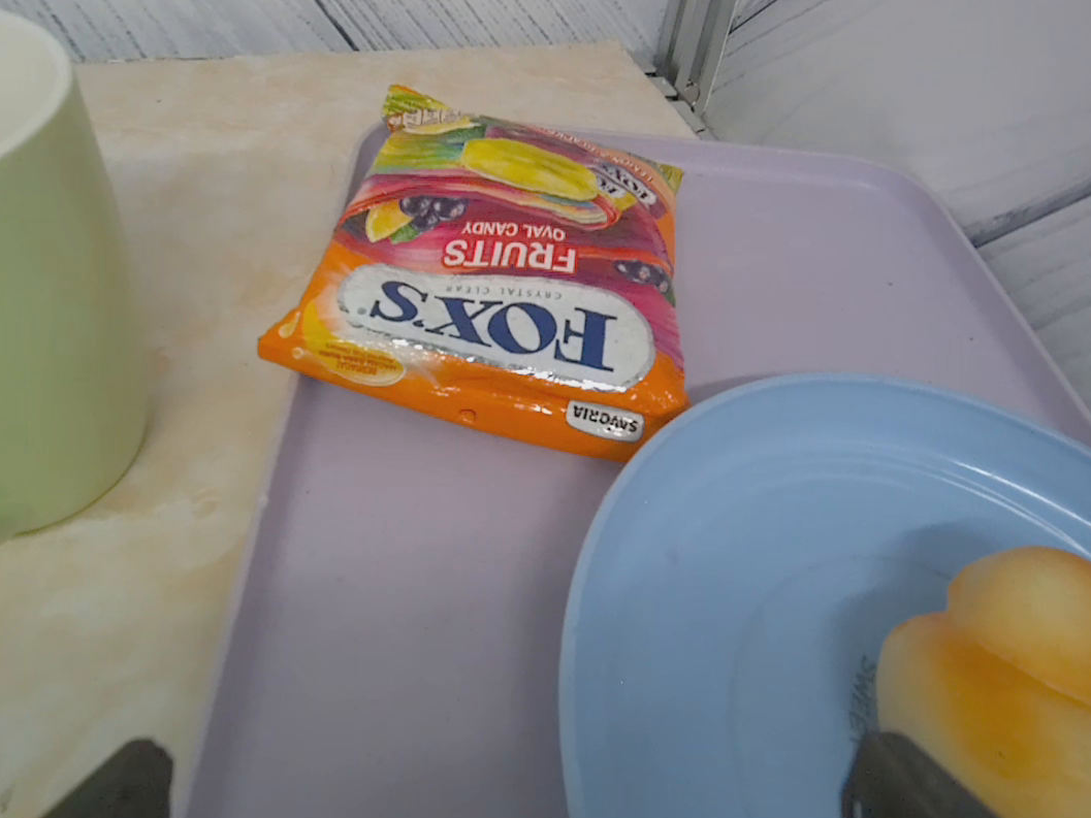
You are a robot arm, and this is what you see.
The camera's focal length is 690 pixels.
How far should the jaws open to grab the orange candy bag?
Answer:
about 11.7 centimetres
